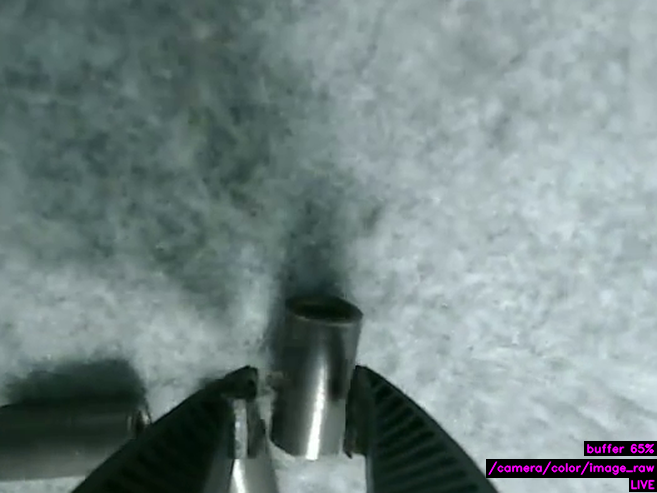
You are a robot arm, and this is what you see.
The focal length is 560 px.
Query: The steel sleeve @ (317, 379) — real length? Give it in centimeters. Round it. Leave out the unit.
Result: 4
